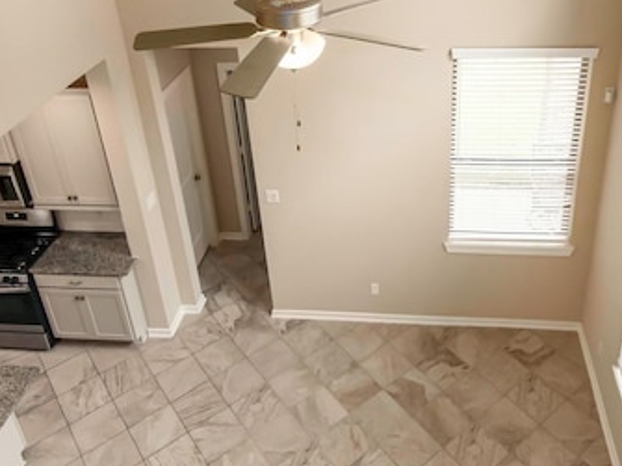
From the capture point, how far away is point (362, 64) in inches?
187

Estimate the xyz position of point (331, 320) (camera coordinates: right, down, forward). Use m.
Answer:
(0.20, 0.80, 6.13)

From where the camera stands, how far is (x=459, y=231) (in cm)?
543

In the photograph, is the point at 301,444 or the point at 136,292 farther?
the point at 136,292

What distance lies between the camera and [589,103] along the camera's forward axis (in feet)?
14.9

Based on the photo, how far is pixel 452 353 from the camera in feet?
18.4

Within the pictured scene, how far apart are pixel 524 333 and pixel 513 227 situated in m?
1.06

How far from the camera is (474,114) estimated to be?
4.82 metres

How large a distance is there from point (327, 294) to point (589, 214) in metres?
2.37

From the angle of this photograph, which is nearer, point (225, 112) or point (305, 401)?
point (305, 401)

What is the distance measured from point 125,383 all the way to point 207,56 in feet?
10.1

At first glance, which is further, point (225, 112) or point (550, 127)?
point (225, 112)

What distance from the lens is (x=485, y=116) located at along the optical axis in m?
4.81

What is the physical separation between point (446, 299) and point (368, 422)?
4.37ft

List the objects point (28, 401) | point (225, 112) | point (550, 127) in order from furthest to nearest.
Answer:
1. point (225, 112)
2. point (28, 401)
3. point (550, 127)

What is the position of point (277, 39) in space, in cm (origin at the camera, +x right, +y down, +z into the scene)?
(-12, -71, 238)

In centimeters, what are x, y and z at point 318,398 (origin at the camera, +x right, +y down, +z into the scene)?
(8, 132, 537)

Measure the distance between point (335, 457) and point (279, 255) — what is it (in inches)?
70.3

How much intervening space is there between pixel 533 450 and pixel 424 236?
184 cm

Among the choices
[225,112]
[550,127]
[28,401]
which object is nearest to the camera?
[550,127]

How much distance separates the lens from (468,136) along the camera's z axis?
4.93 metres

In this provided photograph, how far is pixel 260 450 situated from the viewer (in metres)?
5.01

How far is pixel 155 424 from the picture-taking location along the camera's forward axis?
5336 millimetres
